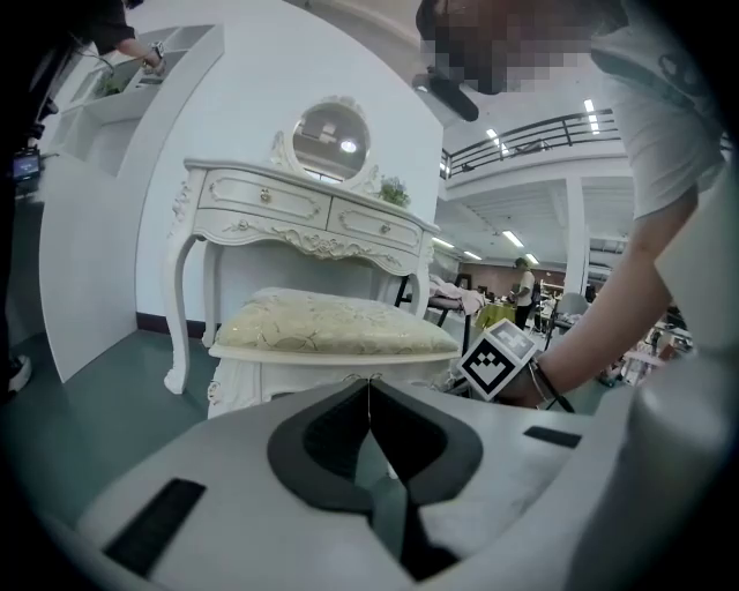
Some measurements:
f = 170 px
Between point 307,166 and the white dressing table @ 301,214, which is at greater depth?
point 307,166
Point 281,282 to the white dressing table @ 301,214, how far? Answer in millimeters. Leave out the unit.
488
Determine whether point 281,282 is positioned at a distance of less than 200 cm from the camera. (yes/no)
yes
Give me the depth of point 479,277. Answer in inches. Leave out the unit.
247.8
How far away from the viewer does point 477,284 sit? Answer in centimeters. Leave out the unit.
640.7
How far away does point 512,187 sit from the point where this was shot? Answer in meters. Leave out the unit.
2.040
